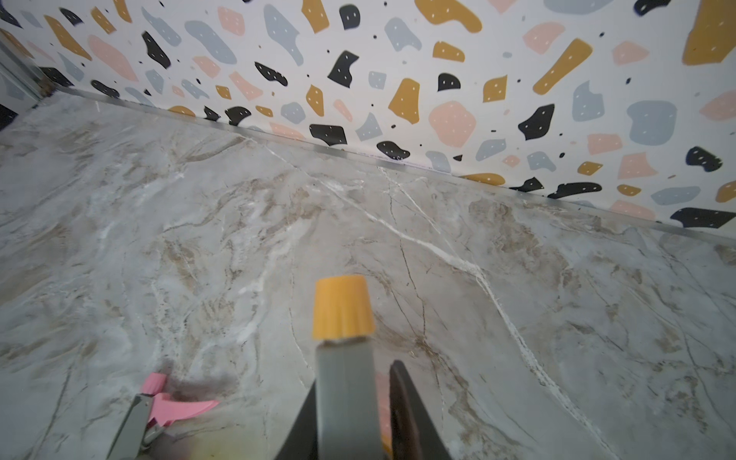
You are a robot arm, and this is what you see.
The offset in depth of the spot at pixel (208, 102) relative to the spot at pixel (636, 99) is 15.7 cm.
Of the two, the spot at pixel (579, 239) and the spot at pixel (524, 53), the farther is the spot at pixel (579, 239).
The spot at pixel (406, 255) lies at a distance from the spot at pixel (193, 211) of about 26.7 cm.
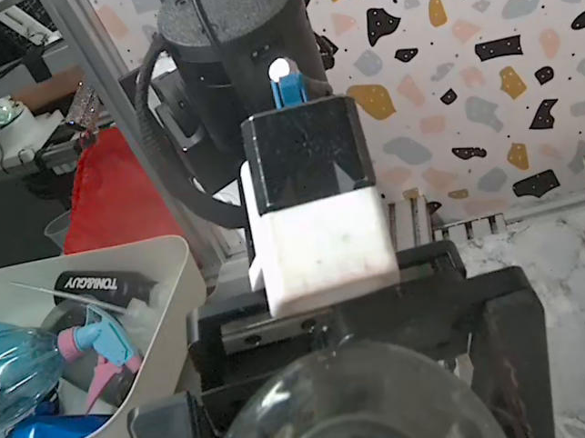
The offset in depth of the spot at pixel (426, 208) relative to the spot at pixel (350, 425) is 71.0 cm.
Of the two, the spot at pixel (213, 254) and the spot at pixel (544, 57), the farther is the spot at pixel (213, 254).
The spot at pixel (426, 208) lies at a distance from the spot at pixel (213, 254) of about 28.5 cm.
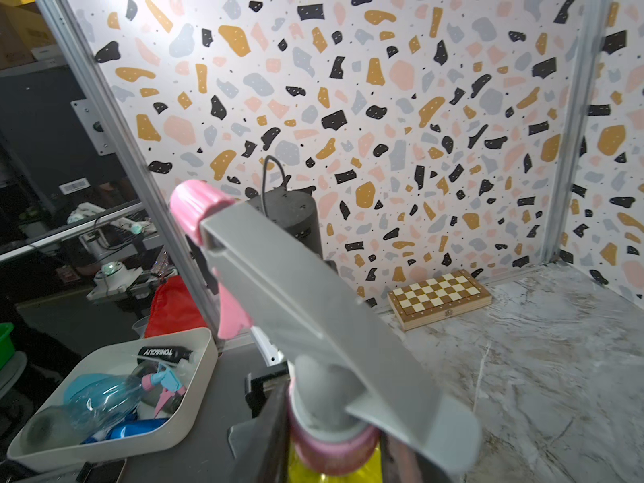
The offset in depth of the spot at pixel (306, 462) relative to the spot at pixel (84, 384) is -58.4 cm.
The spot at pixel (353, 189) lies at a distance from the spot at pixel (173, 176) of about 42.0 cm.
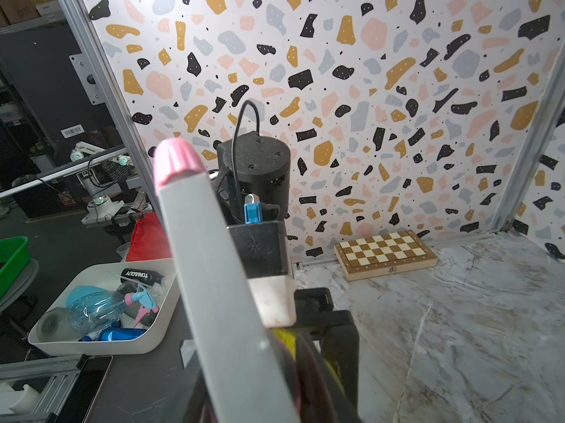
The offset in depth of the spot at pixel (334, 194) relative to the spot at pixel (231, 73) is 19.0 cm.
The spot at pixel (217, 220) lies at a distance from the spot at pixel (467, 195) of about 90.5 cm.
